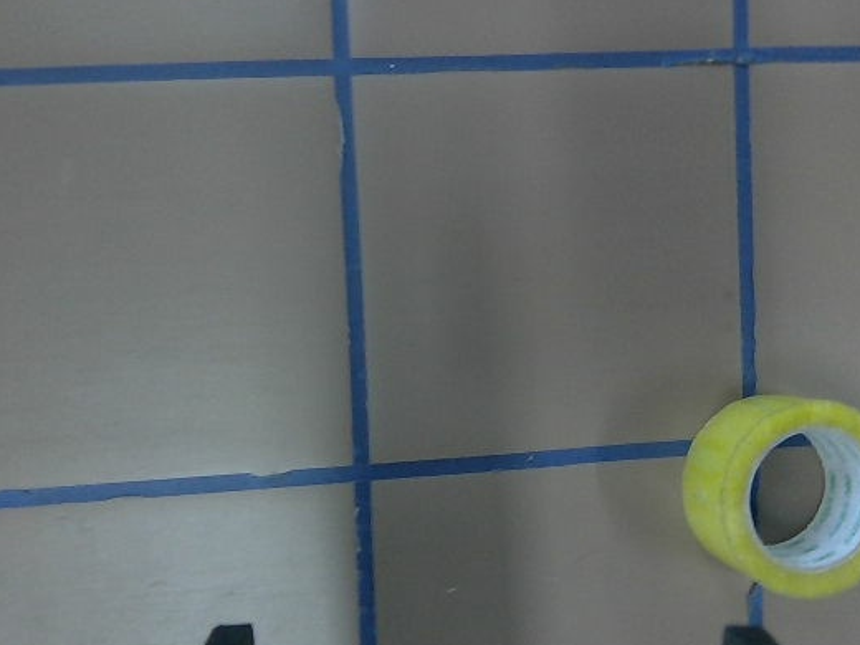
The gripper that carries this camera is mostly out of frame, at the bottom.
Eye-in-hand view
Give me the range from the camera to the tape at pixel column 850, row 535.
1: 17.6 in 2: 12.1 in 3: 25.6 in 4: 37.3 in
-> 1
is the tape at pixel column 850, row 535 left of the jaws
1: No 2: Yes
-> 1
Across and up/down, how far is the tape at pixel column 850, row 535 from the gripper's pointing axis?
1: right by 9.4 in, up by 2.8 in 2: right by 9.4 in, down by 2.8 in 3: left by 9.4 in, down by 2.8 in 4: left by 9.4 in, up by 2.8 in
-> 2
